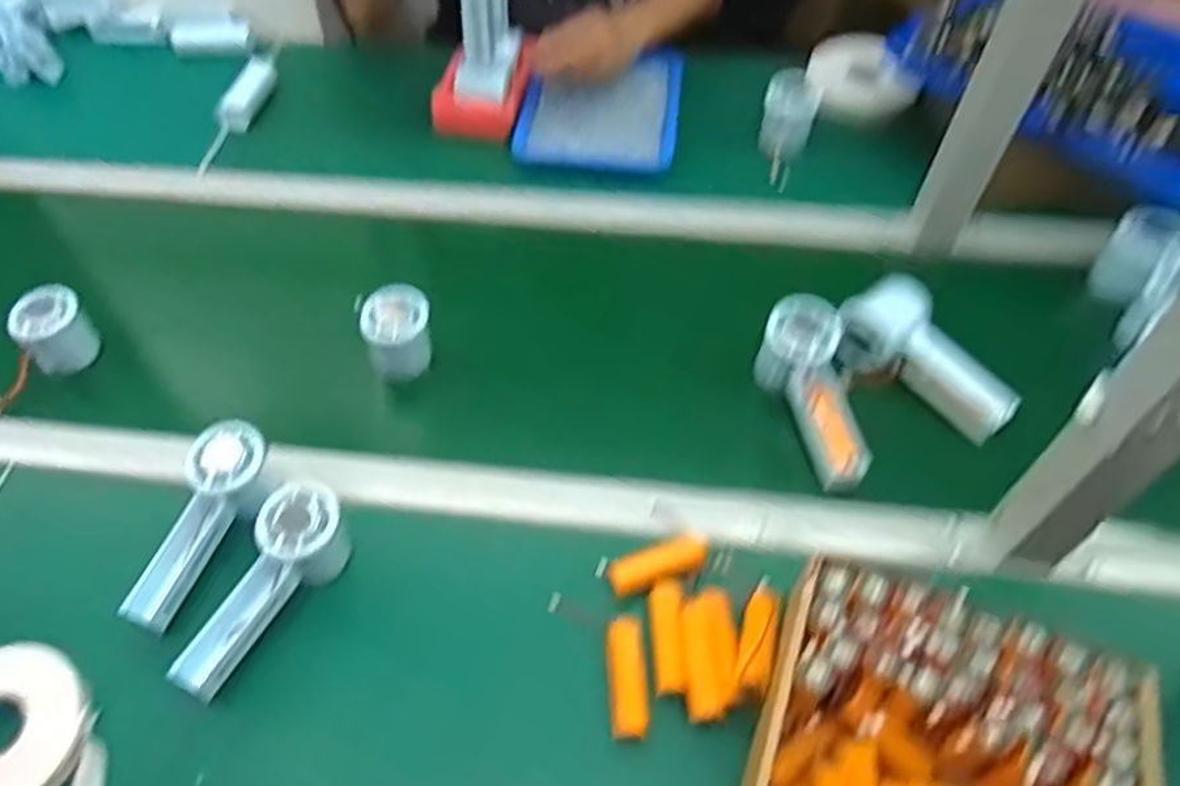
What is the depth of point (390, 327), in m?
0.680
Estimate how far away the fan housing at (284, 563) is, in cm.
55.9
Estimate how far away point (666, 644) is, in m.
0.534
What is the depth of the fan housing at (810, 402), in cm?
65.4
